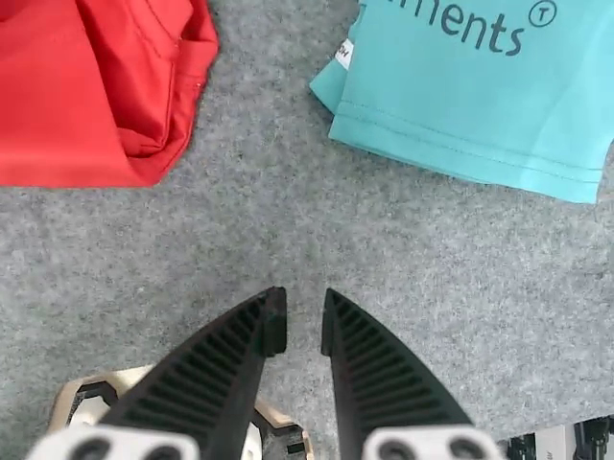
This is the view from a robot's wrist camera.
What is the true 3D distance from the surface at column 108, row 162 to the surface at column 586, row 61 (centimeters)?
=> 21.7 cm
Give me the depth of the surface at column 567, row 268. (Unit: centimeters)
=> 25.9 cm
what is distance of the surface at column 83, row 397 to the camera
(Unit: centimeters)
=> 23.1 cm
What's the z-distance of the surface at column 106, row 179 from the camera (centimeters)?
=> 18.9 cm
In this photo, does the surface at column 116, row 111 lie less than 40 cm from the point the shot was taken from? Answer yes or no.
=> Yes
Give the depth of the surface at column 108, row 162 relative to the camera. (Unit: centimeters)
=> 18.1 cm
